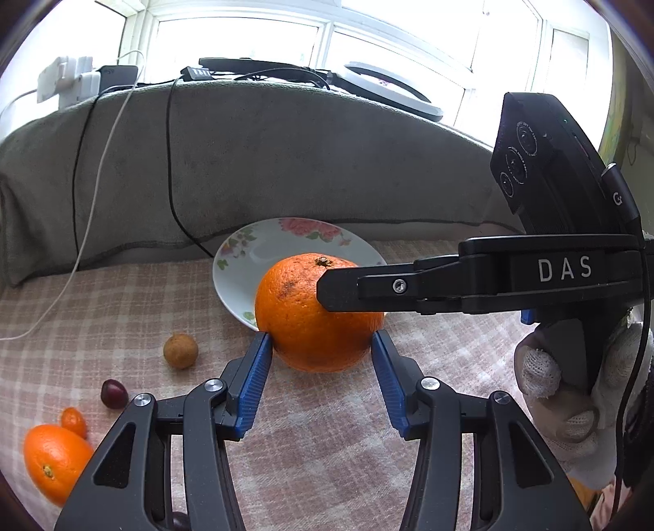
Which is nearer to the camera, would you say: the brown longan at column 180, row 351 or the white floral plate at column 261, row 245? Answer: The brown longan
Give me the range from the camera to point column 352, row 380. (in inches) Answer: 8.2 inches
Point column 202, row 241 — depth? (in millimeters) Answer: 294 millimeters
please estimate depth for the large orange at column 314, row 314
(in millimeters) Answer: 115 millimeters
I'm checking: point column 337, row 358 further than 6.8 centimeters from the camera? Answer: Yes
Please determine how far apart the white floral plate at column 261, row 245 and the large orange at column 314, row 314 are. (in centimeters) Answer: 19.5 centimeters
